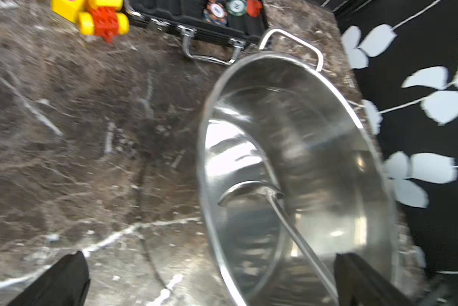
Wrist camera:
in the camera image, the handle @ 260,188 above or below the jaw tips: Above
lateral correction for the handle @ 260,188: Right
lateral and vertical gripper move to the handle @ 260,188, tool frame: 80 mm to the right, 189 mm down
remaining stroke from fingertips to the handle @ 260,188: 256 mm
